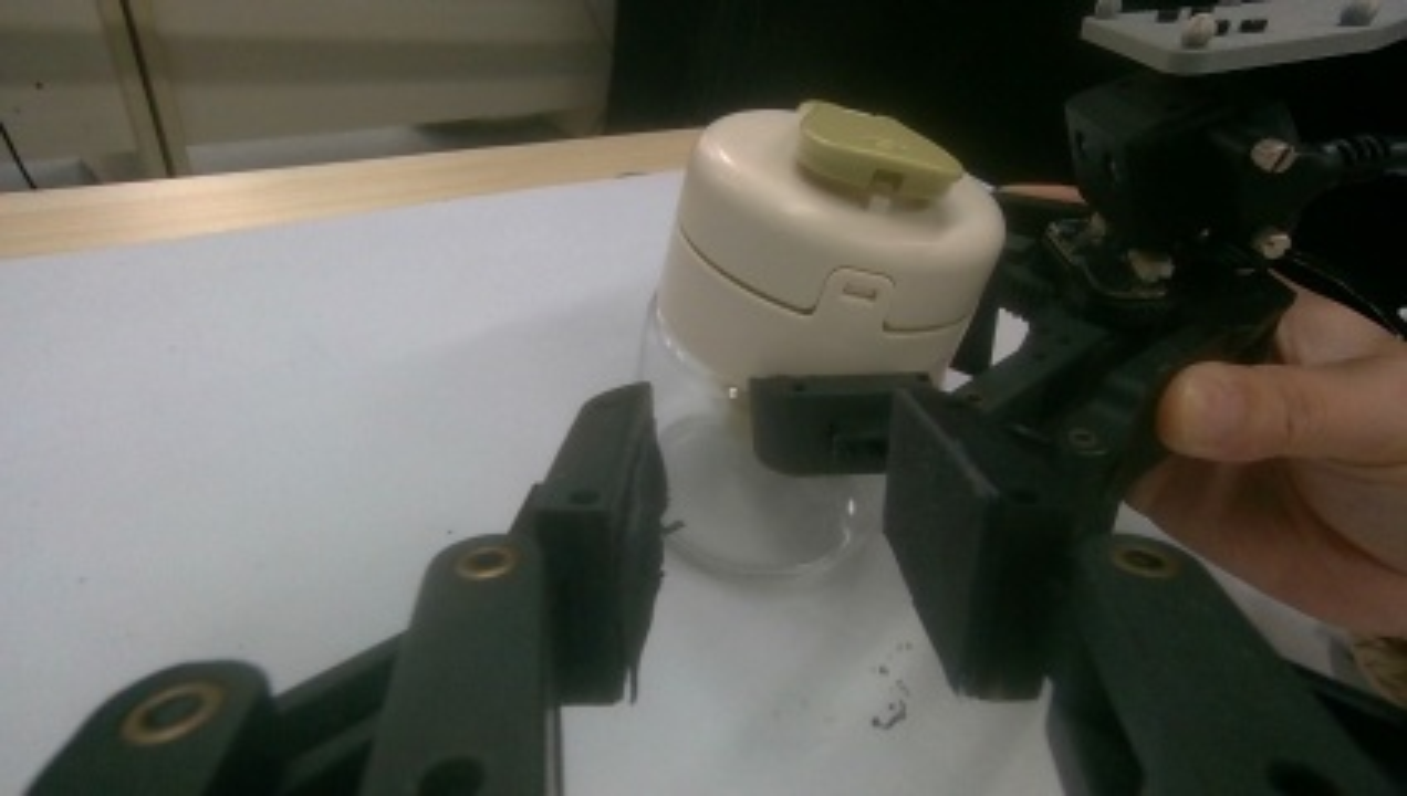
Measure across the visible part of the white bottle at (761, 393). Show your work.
Real size ≈ 12.9 cm
Edge pixels: (690, 557), (884, 116)
Apparent size = √((884 − 690)² + (557 − 116)²) = 482 px
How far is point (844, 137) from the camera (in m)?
0.148
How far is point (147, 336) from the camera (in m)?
0.239
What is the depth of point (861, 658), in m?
0.200
